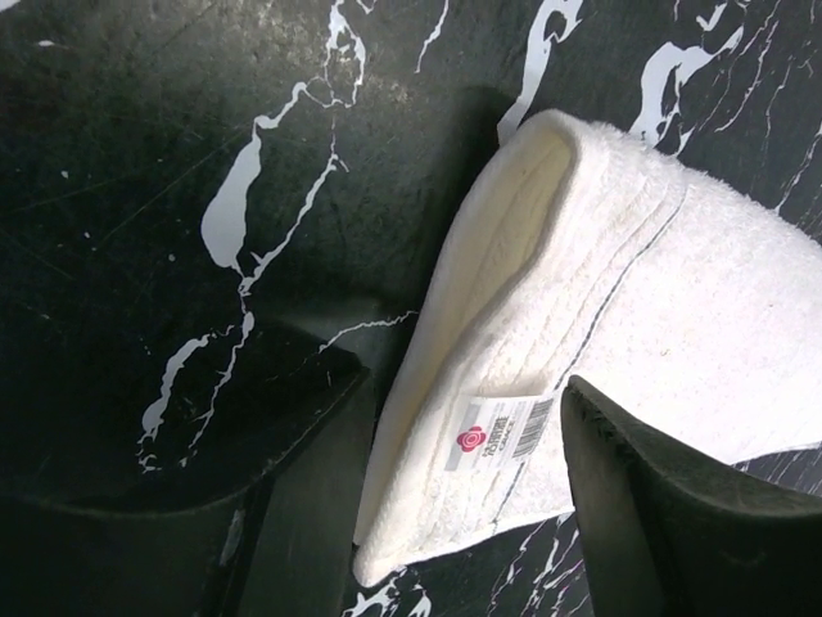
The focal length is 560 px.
Operator: distance gripper fingertips→the towel near (622, 277)? Use centimetres.
Robot: About 6.4 centimetres.
Operator: distance gripper fingertips→the barcode tag near (501, 431)? Use centimetres.
Robot: About 3.1 centimetres.
